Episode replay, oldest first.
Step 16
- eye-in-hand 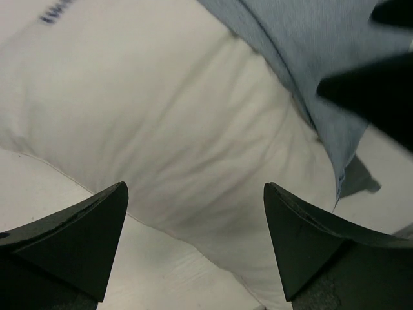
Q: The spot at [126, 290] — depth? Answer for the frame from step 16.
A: 349 mm
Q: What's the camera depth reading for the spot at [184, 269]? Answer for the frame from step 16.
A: 366 mm
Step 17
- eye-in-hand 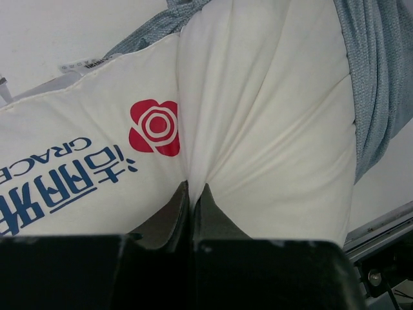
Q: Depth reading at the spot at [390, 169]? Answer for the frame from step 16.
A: 449 mm
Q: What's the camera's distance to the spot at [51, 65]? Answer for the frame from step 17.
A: 380 mm
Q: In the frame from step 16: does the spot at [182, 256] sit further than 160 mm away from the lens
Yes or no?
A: yes
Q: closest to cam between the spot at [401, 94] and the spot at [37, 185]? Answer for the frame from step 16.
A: the spot at [401, 94]
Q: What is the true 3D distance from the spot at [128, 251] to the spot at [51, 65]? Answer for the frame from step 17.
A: 437 mm
